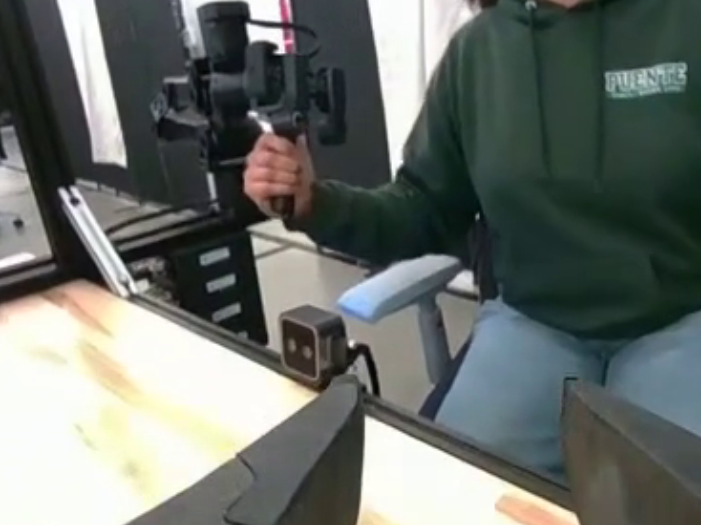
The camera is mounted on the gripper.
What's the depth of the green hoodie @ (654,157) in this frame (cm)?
Approx. 57.2 centimeters
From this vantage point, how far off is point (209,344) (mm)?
Approx. 551 millimeters
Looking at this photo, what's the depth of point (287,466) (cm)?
Approx. 7.1 centimeters
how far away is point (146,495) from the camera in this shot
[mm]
Approx. 368 millimeters
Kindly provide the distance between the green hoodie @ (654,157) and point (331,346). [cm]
Approx. 36.8 centimeters
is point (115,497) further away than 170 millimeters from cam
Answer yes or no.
Yes
